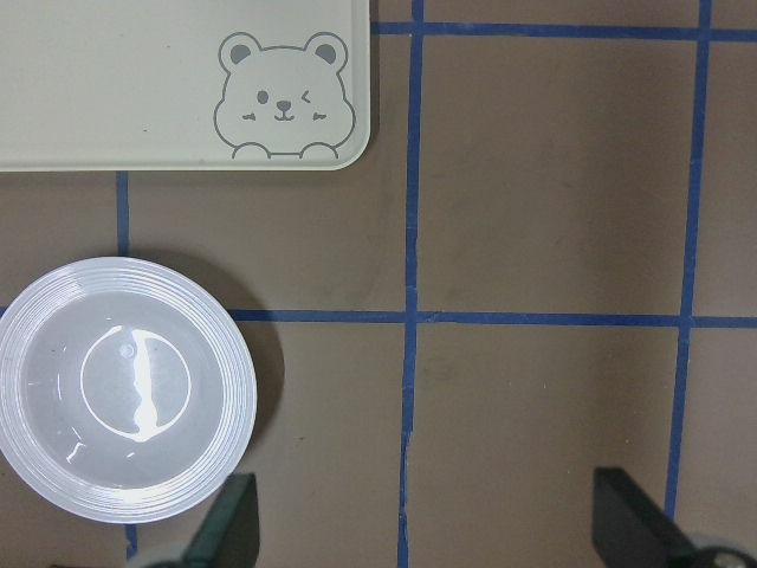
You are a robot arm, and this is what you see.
<question>What would it take, sideways and vertically, for the arm to point at the tray at 116,83?</question>
<answer>0.230 m to the left; 0.189 m up.</answer>
<question>Under 0.92 m from my fingertips to the plate at 130,393?</question>
<answer>Yes.</answer>
<question>Project the fingertip-to-tray at 116,83 vector onto the approach axis: how long is it?</question>
<answer>0.312 m.</answer>
